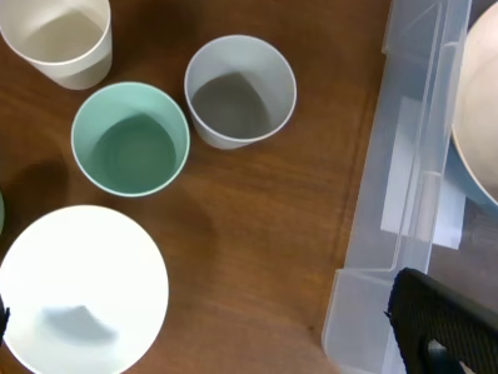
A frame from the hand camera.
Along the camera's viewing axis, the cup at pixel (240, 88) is 35 cm out.
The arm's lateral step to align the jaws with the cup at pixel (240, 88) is 3 cm right.
